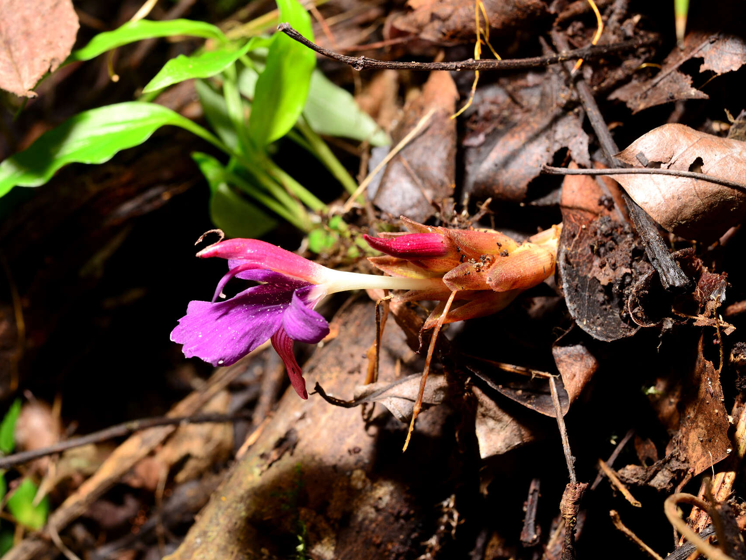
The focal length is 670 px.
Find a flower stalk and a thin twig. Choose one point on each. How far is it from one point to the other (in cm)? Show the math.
Flower stalk: pixel (405, 266), depth ≈ 14.7 cm
Thin twig: pixel (467, 62), depth ≈ 15.2 cm
Difference in the image plane ≈ 4.9 cm
Depth difference = 15.2 - 14.7 = 0.5 cm
Distance = √(difference in the image plane² + depth difference²) = √(4.9² + 0.5²) = 4.9 cm
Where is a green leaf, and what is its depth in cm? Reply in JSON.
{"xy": [76, 147], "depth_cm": 18.9}
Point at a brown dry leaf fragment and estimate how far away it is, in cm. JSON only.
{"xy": [596, 256], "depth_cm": 15.6}
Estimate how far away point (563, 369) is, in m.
0.150
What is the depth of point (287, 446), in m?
0.178
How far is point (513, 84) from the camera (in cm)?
19.0
